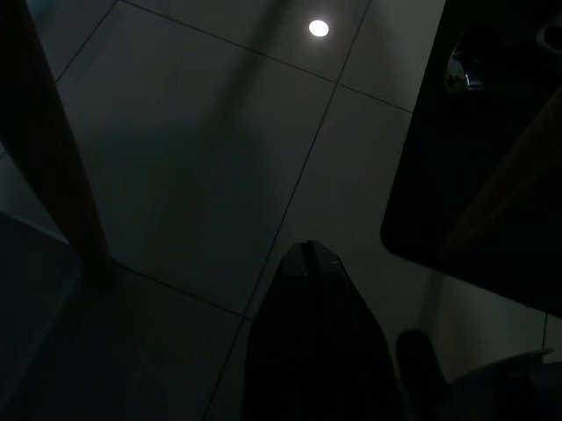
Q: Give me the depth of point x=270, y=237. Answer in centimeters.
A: 70.9
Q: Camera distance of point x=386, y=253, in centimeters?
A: 72.6
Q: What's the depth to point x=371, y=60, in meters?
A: 0.868
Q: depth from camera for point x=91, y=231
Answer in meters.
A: 0.447
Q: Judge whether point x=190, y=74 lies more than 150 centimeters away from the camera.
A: No.
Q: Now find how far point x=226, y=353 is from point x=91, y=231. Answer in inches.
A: 13.1
